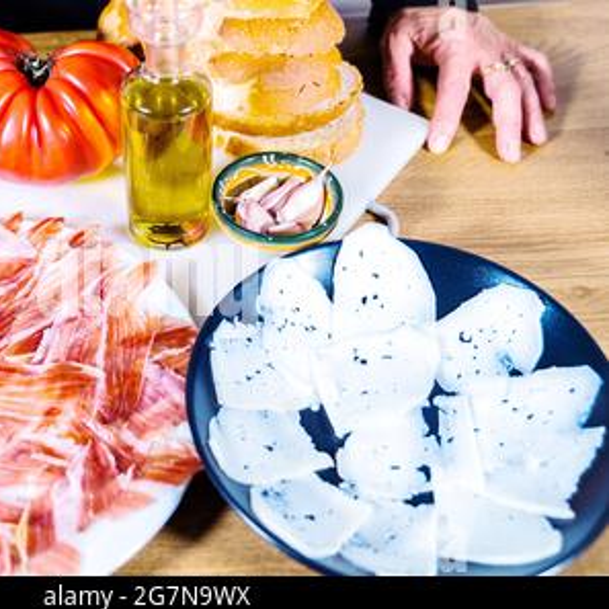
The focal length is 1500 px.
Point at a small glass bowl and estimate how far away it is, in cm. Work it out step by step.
Position in the image: (275, 165)
Endpoints: (212, 191), (341, 210)
Size in the image = sqrt((341 - 212)^2 + (210 - 191)^2) = 130 px
Real size ≈ 7.7 cm
Distance = focal length * real size / size in the image = 1500 * 7.7 / 130 = 88.8 cm
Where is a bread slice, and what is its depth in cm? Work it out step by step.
Position in the image: (304, 142)
Endpoints: (218, 146), (361, 132)
Size in the image = sqrt((361 - 218)^2 + (146 - 132)^2) = 144 px
Real size ≈ 9.0 cm
Distance = focal length * real size / size in the image = 1500 * 9.0 / 144 = 93.8 cm
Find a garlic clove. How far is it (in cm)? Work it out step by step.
Position in the image: (304, 204)
Endpoints: (288, 222), (325, 169)
Size in the image = sqrt((325 - 288)^2 + (222 - 169)^2) = 65 px
Real size ≈ 3.8 cm
Distance = focal length * real size / size in the image = 1500 * 3.8 / 65 = 87.7 cm
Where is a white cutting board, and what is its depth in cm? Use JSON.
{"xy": [185, 263], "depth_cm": 89.6}
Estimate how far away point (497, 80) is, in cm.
97.9
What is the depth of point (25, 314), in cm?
85.4
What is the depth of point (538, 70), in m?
1.000
